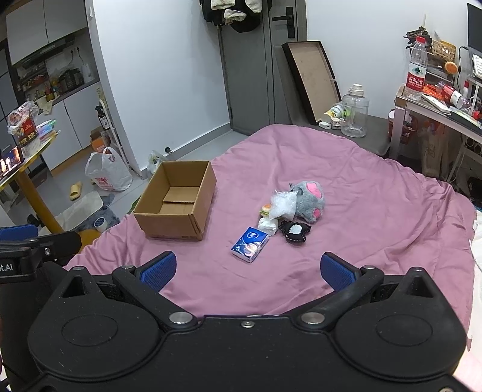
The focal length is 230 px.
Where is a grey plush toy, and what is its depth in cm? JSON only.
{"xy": [310, 199], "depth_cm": 48.5}
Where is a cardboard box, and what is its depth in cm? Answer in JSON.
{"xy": [173, 206], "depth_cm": 60.9}
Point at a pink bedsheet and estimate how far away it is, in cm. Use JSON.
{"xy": [387, 216], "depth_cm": 48.7}
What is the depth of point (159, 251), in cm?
50.6
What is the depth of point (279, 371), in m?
0.038
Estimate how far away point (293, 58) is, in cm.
84.5
